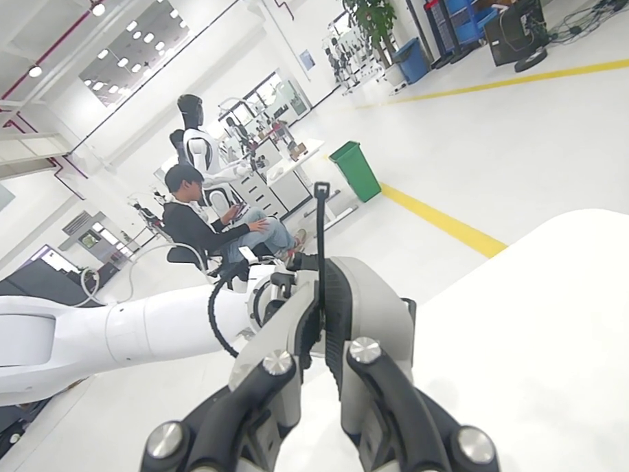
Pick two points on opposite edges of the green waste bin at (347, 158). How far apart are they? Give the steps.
Actual span ≈ 48.2 cm
Edge pixels: (341, 147), (375, 194)
Span in the image = √((375 − 341)² + (194 − 147)²) = 58 px
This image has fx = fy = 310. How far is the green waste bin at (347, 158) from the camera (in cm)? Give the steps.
Distance from the camera = focal length × actual span / span in the image = 310 × 48.2 / 58 = 257.6 cm
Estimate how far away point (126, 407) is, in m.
2.564
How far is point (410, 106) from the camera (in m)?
3.905
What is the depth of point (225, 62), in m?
5.548
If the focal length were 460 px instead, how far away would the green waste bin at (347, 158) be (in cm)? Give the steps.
Distance from the camera = focal length × actual span / span in the image = 460 × 48.2 / 58 = 382.3 cm
